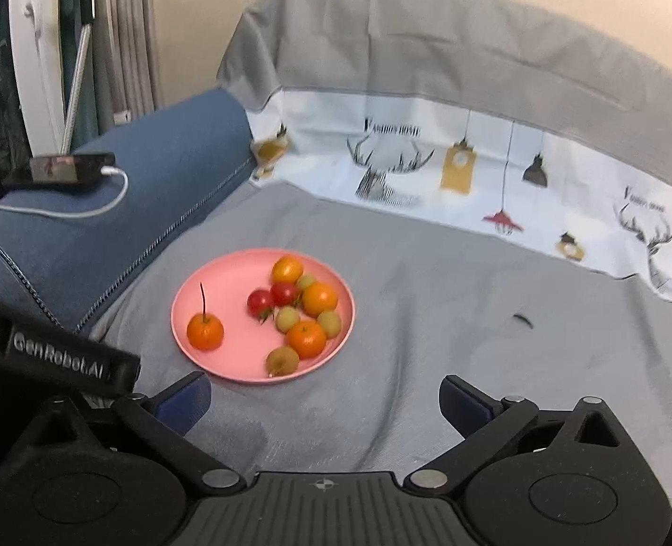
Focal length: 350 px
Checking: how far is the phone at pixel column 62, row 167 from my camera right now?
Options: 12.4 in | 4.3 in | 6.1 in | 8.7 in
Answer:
12.4 in
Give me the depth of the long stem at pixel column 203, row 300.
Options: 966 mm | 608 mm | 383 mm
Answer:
383 mm
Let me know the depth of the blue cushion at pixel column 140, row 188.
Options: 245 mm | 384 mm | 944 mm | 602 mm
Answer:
384 mm
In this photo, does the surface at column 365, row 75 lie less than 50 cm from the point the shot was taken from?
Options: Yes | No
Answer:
No
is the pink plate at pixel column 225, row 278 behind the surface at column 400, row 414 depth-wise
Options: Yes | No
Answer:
Yes
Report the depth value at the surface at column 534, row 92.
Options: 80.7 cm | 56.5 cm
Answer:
56.5 cm
